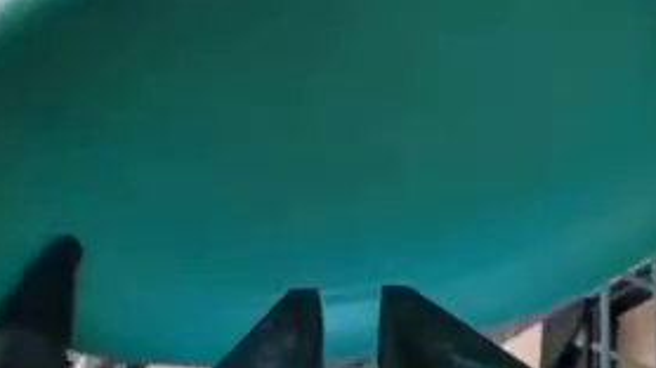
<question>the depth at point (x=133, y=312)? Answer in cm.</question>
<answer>28.1 centimetres</answer>
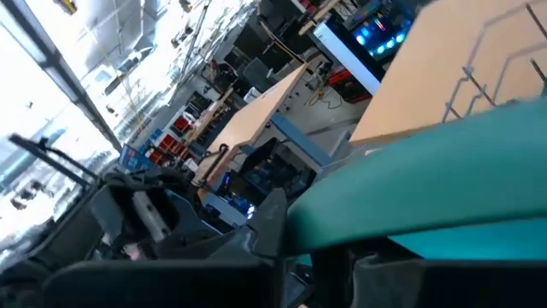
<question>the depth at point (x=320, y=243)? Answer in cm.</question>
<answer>7.2 centimetres</answer>
